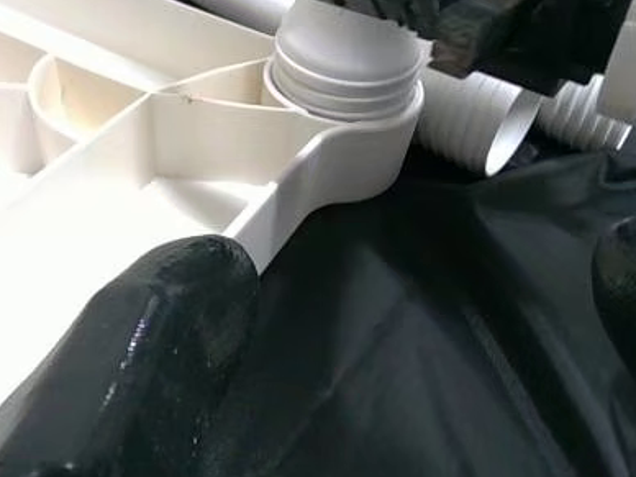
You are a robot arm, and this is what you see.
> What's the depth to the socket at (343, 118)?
Depth: 19.3 cm.
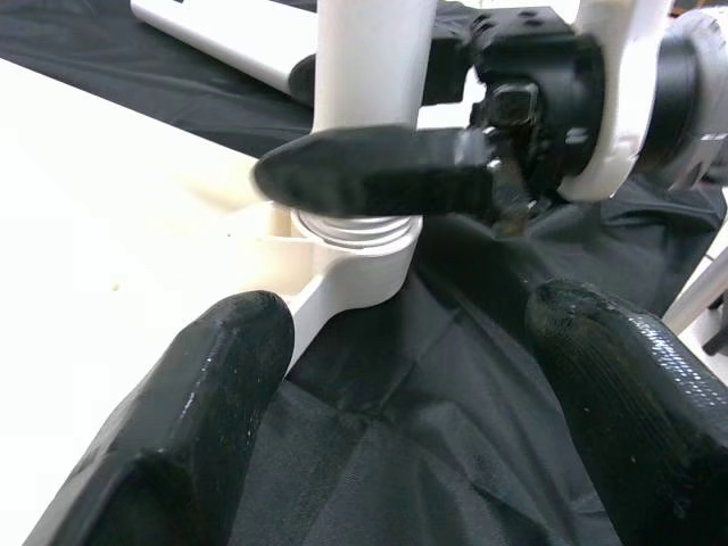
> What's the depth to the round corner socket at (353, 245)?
Depth: 16.4 cm.
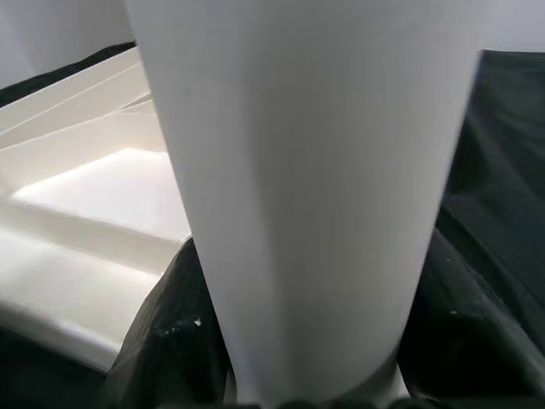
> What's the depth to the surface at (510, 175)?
Depth: 25.5 cm.
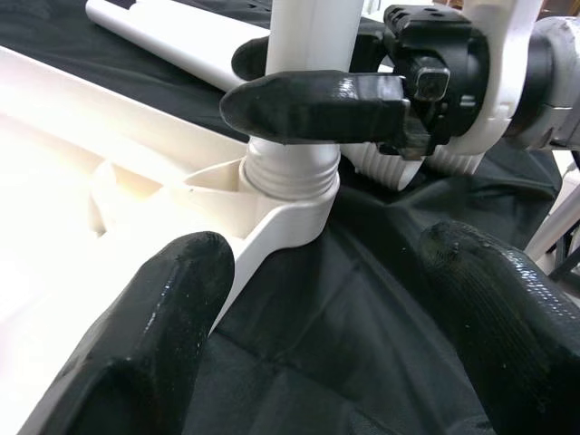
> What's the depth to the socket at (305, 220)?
Depth: 18.8 cm.
